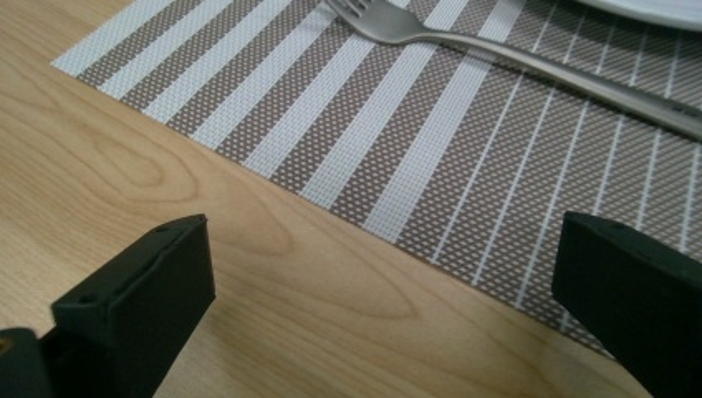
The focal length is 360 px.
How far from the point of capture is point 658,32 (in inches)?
6.00

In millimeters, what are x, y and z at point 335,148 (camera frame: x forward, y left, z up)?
(124, 5, 17)

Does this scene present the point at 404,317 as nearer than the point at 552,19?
Yes

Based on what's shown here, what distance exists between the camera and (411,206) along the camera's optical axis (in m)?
0.114

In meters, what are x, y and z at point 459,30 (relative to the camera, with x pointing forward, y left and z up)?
(0.152, -0.046, 0.071)

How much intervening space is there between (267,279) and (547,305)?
7.9cm

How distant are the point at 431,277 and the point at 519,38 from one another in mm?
112

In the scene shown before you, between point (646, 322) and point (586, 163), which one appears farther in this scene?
point (586, 163)

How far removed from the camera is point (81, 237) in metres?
0.108

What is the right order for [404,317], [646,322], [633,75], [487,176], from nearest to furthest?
[646,322], [404,317], [487,176], [633,75]

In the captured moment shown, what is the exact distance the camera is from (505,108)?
0.435 ft

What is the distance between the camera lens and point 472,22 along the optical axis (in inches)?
6.09

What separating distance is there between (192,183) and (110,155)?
0.032 m

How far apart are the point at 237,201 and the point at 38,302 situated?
0.197ft

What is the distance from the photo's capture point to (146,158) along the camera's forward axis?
4.79 inches

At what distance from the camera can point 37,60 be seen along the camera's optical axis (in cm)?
14.2

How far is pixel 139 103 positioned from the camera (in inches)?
5.20

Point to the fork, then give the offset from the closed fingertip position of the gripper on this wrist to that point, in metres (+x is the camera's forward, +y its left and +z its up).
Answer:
(479, 45), offset (0.027, -0.041, 0.066)
